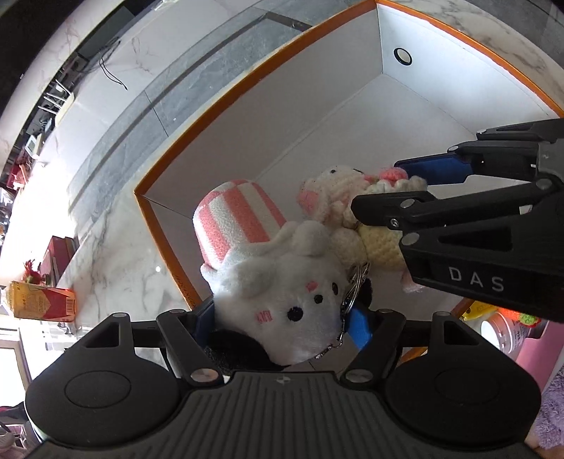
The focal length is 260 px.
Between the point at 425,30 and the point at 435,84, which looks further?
the point at 435,84

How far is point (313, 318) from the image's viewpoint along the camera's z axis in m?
0.12

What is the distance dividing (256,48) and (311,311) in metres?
1.21

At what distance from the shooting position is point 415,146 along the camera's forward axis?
0.24 metres

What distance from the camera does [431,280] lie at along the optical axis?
10.3cm

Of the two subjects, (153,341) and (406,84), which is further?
(406,84)

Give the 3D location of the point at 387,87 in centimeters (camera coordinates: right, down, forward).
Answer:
(12.6, -17.6, 25.9)

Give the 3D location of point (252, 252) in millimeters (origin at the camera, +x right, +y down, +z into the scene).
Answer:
(-14, 8, 123)

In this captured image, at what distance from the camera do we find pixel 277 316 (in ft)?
0.38

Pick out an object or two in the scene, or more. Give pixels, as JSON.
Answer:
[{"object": "orange-rimmed box", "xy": [166, 166]}]

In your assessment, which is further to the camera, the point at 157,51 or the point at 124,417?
the point at 157,51

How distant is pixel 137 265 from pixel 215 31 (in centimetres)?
140.7

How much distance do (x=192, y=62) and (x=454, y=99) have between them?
1.32 metres

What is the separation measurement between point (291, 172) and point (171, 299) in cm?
20.7

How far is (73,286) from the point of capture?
384mm

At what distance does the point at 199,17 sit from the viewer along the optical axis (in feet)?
3.28

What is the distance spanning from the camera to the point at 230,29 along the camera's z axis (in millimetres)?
1057

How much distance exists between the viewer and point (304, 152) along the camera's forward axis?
0.28 m
